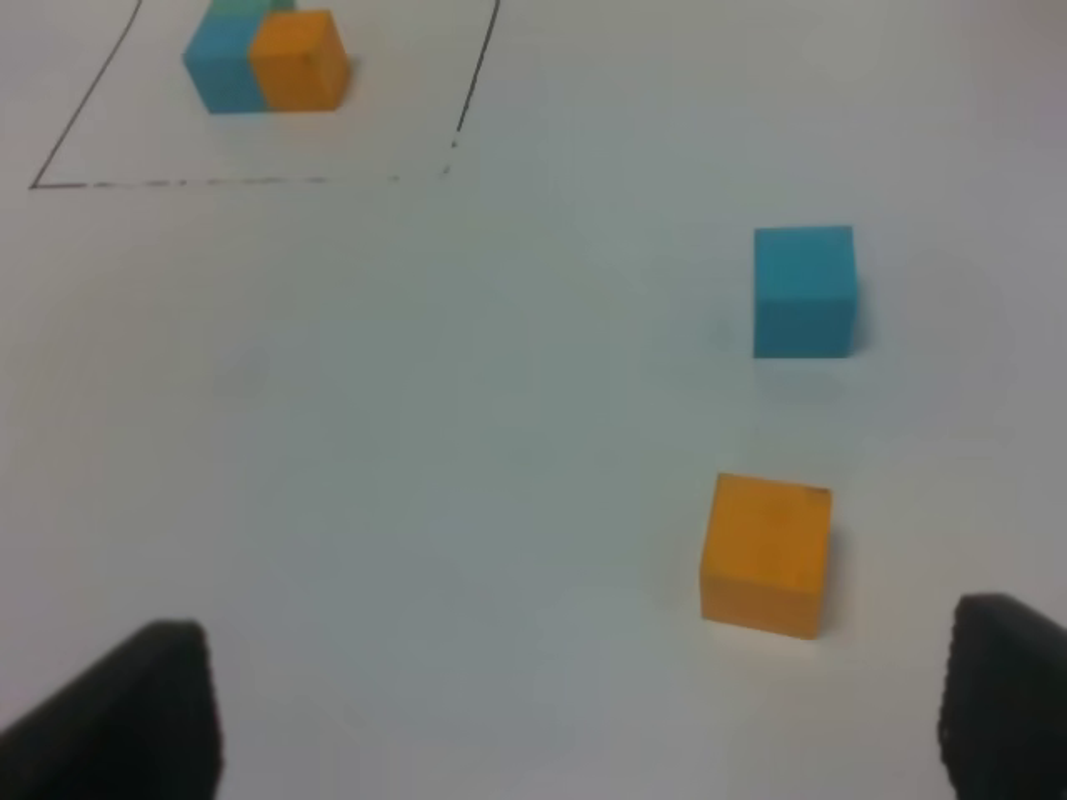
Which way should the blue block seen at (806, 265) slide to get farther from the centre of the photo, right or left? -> right
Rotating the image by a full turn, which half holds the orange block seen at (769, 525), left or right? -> right
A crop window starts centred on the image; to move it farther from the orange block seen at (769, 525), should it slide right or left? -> left
